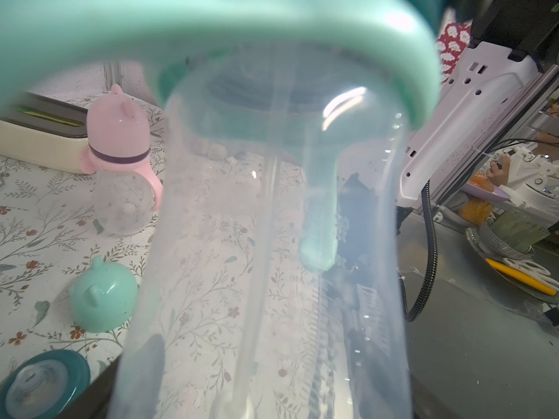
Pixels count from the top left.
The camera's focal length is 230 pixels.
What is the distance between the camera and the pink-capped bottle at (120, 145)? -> 25.0 cm
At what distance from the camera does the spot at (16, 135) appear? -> 33.4 cm
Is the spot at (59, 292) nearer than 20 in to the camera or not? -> Yes
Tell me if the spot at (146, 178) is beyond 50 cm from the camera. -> No
